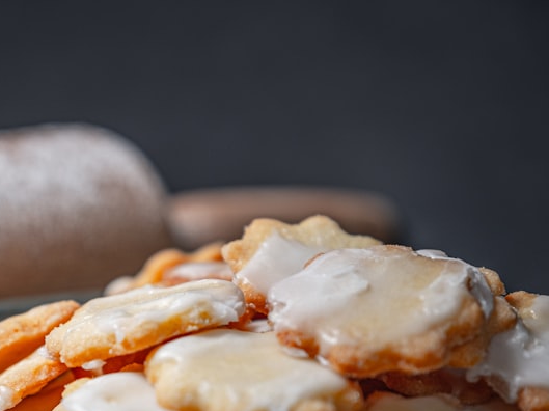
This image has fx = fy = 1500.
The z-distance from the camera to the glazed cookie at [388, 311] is 317 mm.
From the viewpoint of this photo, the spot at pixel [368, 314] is 316 mm away.
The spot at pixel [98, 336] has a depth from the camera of 331 mm.
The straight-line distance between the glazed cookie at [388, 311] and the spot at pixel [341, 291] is 12 mm.
